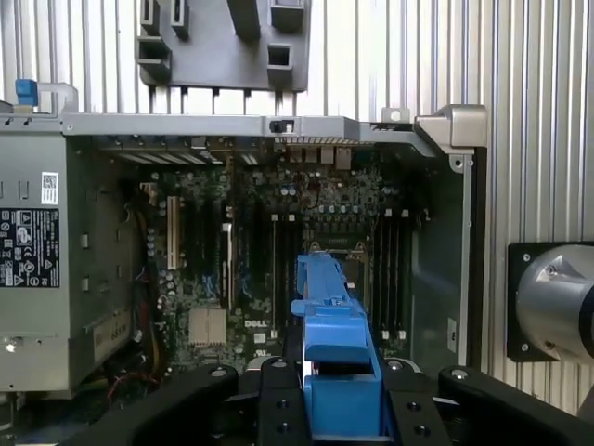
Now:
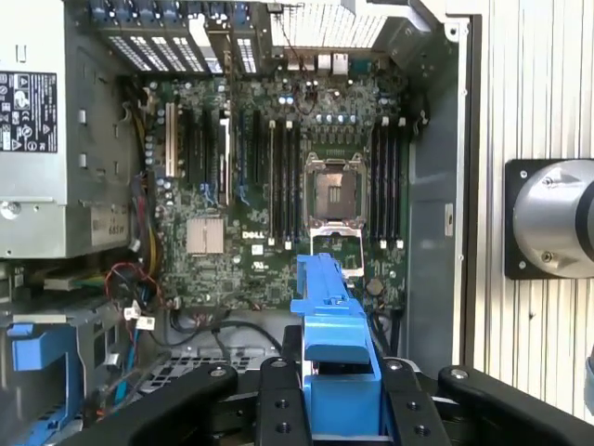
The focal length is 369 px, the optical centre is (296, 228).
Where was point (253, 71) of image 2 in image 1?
[255, 164]
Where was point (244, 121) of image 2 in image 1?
[246, 212]
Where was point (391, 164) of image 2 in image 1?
[393, 254]
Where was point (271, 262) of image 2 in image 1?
[273, 350]
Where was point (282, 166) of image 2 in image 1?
[285, 257]
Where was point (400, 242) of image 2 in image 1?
[402, 332]
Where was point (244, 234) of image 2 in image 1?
[246, 323]
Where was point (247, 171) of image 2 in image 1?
[249, 261]
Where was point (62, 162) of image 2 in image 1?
[65, 296]
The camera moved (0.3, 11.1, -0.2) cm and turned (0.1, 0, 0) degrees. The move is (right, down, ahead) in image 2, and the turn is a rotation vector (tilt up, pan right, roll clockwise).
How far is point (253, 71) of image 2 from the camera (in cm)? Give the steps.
Same point in image 1: (255, 164)
Lens distortion: small
With the camera's turn undone = (255, 164) rotated by (-0.1, 0, 0) degrees = (255, 165)
Parallax in y = 165 - 71 = 94 px
Pixels from centre = 165 - 228 = -63 px
Depth = (focal length * move down - pixels from centre * move ahead) / parallax = (369 * 11.1 - (-63) * (-0.2)) / 94 = (4095.9 - 12.6) / 94 = 4083.3 / 94 = 43.4 cm
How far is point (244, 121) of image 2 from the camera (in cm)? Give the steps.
Same point in image 1: (246, 212)
Lens distortion: small
With the camera's turn undone = (246, 212) rotated by (-0.1, 0, 0) degrees = (246, 213)
Parallax in y = 213 - 121 = 92 px
Pixels from centre = 213 - 228 = -15 px
Depth = (focal length * move down - pixels from centre * move ahead) / parallax = (369 * 11.1 - (-15) * (-0.2)) / 92 = (4095.9 - 3) / 92 = 4092.9 / 92 = 44.5 cm
